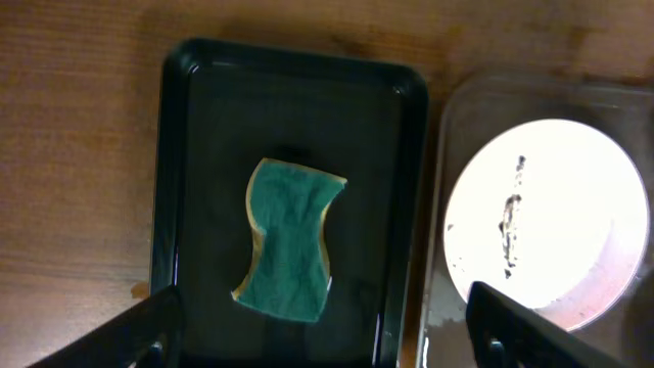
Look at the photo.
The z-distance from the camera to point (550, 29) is 29.6 cm.
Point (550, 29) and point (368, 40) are 16.8 cm apart.
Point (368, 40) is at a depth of 28.1 cm.
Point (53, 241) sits 26.6 cm from the camera.
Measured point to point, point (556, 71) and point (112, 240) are 41.3 cm apart.
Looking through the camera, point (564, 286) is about 31.0 cm away.
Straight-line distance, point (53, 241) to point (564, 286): 45.1 cm.
